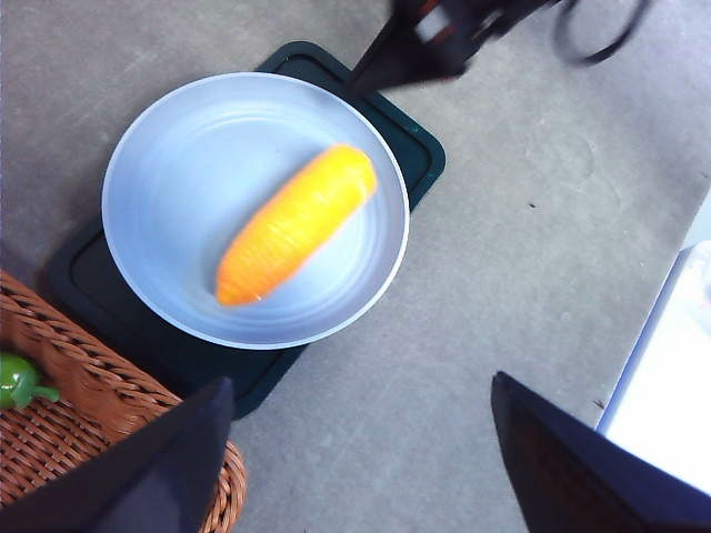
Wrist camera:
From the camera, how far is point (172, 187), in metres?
Roughly 0.363 metres from the viewpoint.
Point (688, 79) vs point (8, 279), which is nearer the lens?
Point (8, 279) is closer to the camera.
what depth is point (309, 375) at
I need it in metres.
0.348 metres from the camera.
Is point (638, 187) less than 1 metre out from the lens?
Yep
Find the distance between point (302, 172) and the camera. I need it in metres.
Its depth is about 0.362 metres.
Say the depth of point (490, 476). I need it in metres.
I'd say 0.353 metres.
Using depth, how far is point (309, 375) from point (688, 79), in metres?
About 0.475 metres.
